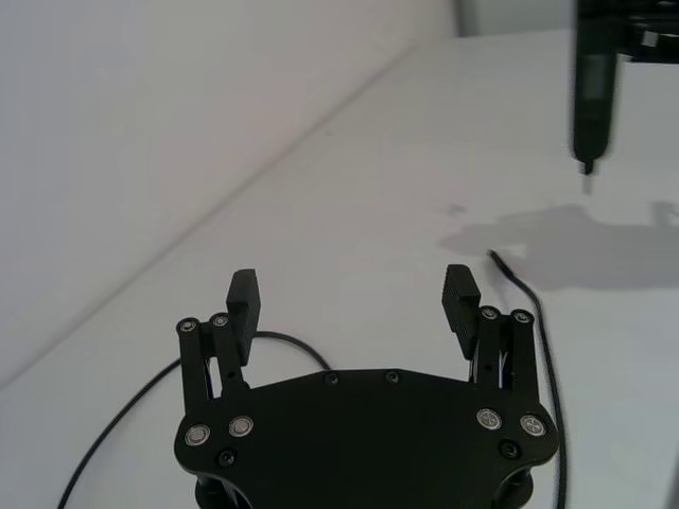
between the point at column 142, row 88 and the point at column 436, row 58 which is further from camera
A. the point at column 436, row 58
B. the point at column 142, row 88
A
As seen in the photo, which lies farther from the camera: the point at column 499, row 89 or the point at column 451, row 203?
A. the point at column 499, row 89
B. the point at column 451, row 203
A
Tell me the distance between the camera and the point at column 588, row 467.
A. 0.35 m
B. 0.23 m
B
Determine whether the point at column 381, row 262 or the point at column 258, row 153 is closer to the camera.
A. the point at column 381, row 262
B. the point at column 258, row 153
A
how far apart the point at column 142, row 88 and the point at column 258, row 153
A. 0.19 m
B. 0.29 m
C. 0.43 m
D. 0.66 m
A
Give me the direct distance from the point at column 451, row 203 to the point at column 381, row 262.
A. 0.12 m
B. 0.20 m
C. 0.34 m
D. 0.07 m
A
